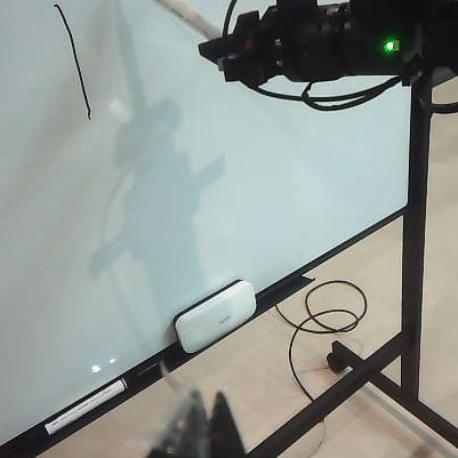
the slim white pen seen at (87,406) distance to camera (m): 0.67
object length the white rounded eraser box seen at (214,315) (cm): 14
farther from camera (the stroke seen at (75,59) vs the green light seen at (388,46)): stroke
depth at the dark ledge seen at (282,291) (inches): 33
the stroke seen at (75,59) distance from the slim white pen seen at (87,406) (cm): 43
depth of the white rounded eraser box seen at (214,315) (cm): 74
